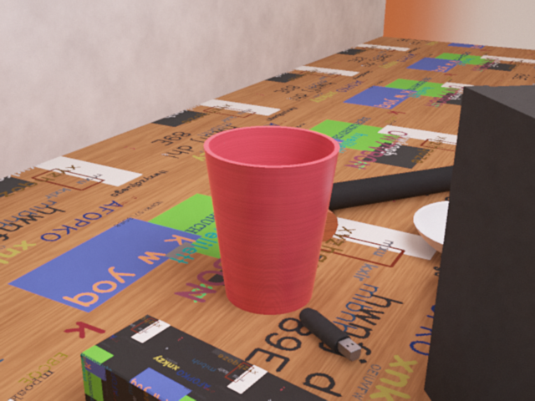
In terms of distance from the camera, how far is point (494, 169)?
10.76 inches

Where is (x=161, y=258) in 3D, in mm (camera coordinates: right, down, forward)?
(-81, 45, 498)

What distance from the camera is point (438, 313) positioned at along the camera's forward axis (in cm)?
33.4

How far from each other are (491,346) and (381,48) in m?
1.22

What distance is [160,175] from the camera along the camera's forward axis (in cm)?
66.7

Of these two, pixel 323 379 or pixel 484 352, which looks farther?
pixel 323 379

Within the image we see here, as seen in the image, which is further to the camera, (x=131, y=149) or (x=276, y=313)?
(x=131, y=149)

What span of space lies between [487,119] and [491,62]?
43.12 inches

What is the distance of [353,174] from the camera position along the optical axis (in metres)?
0.68

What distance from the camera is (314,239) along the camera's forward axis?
413 mm

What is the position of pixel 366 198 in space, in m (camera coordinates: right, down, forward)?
(0.089, -0.002, 0.584)

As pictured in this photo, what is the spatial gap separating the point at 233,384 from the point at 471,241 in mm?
128

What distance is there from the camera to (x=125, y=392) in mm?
307

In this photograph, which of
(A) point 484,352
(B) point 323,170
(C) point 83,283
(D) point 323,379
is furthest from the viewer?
(C) point 83,283

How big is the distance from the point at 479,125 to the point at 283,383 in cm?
14.7

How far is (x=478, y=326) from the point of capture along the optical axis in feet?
0.97

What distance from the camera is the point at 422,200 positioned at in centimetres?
61.2
